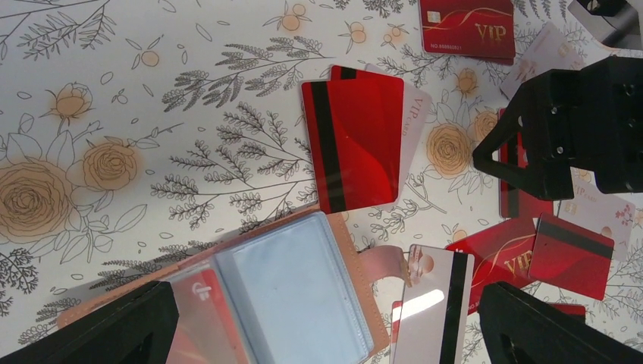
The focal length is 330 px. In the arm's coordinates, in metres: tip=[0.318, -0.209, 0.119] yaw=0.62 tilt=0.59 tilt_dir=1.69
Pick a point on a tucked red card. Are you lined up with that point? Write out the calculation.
Tucked red card: pixel (467, 26)
Where the gripper would land: (277, 253)
Gap right in the image ≈ 0.149 m
Gap up in the image ≈ 0.162 m
Image right, in the arm's axes = (cos(yaw), sin(yaw)) = (cos(0.62), sin(0.62)) = (0.814, 0.581)
Image up, in the arm's axes = (-sin(yaw), cos(yaw)) = (-0.581, 0.814)
Move = gap right × image right + gap up × image up = 0.149 × (0.814, 0.581) + 0.162 × (-0.581, 0.814) = (0.027, 0.218) m
Target = tip + move = (0.318, -0.209) + (0.027, 0.218) = (0.345, 0.009) m
Distance to move = √(0.027² + 0.218²) = 0.220 m
Lined up (within 0.02 m)? 0.220 ≥ 0.02, so no
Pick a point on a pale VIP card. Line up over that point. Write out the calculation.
Pale VIP card: pixel (550, 53)
Where the gripper would land: (277, 253)
Gap right in the image ≈ 0.233 m
Gap up in the image ≈ 0.152 m
Image right, in the arm's axes = (cos(yaw), sin(yaw)) = (cos(0.62), sin(0.62)) = (0.814, 0.581)
Image up, in the arm's axes = (-sin(yaw), cos(yaw)) = (-0.581, 0.814)
Move = gap right × image right + gap up × image up = 0.233 × (0.814, 0.581) + 0.152 × (-0.581, 0.814) = (0.101, 0.259) m
Target = tip + move = (0.318, -0.209) + (0.101, 0.259) = (0.419, 0.050) m
Distance to move = √(0.101² + 0.259²) = 0.278 m
Lined up before moving (within 0.02 m)? 0.278 ≥ 0.02, so no
